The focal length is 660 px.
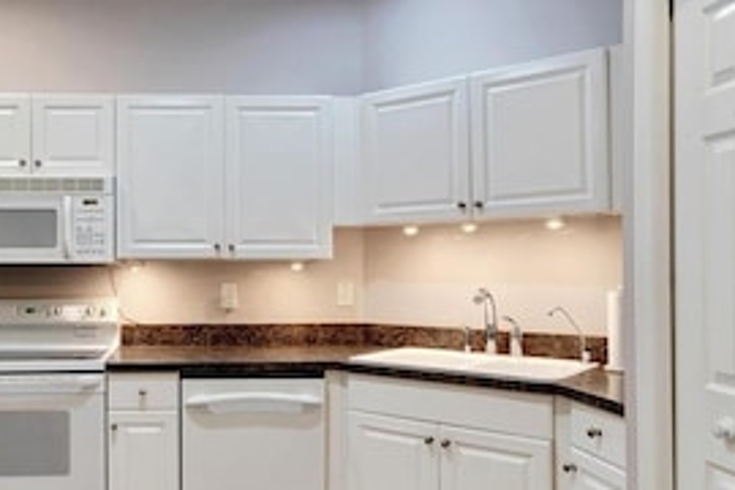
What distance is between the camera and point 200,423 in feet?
8.42

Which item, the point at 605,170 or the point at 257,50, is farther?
the point at 257,50

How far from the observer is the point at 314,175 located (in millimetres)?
3056

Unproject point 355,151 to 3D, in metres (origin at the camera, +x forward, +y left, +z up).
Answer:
(3.09, 0.10, 0.42)

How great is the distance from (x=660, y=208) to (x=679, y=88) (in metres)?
0.29

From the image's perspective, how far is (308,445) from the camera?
2.66m

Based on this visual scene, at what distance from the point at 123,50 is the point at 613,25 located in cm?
214

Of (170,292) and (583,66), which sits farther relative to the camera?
(170,292)

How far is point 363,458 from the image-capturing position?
265 centimetres

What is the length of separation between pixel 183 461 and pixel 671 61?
209cm

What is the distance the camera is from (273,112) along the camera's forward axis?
9.89ft

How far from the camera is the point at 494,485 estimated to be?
2.40 meters

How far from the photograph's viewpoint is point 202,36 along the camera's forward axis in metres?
3.24

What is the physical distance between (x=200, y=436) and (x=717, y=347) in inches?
69.5

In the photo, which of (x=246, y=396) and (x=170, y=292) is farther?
(x=170, y=292)

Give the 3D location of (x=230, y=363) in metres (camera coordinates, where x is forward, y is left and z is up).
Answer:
(2.61, 0.58, -0.48)

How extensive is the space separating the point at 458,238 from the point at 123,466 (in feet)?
5.80

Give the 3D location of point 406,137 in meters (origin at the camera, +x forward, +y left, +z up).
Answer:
(2.96, -0.13, 0.45)

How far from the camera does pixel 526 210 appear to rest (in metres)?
2.69

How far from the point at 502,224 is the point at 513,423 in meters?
0.98

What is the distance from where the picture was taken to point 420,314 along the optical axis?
3230mm
